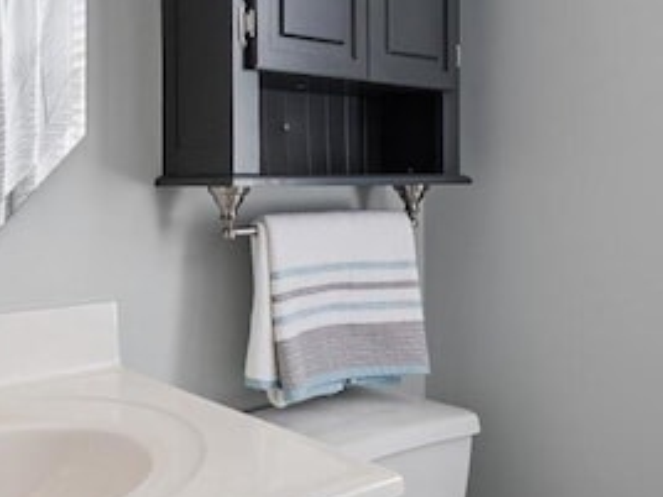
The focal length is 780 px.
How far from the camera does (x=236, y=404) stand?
1452 mm

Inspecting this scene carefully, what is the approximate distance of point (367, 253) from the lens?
1478 mm

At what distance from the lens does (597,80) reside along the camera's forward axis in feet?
5.06

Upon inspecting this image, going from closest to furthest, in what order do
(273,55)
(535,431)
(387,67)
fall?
(273,55)
(387,67)
(535,431)

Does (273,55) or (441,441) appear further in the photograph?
(441,441)

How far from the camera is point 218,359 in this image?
55.8 inches

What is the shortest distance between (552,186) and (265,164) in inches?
22.1

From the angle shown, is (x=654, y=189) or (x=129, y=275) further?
(x=654, y=189)

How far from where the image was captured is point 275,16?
3.88ft

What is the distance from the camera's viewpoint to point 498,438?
174cm

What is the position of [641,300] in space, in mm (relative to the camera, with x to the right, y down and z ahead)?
(528, 85, 1532)

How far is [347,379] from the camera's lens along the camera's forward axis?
140 cm

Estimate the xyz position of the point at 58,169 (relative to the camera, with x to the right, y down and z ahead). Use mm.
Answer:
(-423, -122, 1153)

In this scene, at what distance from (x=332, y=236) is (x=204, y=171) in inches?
12.0

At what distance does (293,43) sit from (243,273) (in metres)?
0.45

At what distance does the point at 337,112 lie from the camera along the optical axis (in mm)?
1567

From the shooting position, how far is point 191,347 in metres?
1.37

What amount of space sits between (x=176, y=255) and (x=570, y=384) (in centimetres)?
80

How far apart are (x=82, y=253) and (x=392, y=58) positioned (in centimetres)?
64

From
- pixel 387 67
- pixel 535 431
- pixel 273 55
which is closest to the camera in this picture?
pixel 273 55

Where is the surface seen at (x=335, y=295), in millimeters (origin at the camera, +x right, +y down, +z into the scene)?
(-1, 80, 1414)

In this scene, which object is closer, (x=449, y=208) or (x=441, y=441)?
(x=441, y=441)

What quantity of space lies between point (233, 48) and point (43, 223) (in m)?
0.40
